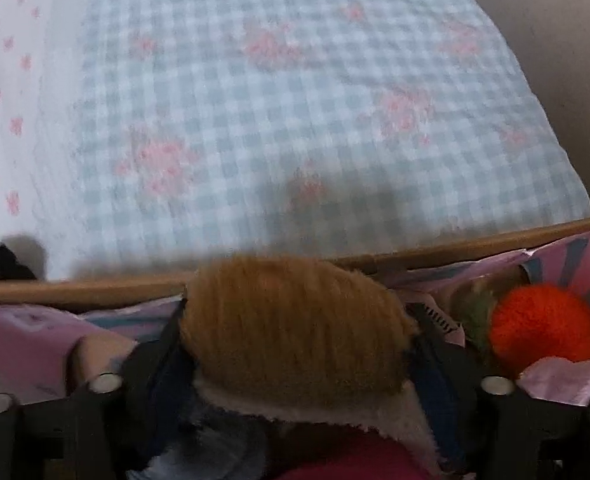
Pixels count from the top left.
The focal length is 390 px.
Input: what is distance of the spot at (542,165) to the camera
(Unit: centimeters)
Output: 23.8 centimeters
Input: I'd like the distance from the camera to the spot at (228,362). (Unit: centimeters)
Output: 9.4 centimeters
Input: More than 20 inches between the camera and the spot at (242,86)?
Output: no
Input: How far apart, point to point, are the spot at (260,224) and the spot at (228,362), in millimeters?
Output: 118 millimeters
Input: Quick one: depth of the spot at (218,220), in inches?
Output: 8.0 inches
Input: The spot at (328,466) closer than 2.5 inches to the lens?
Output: no
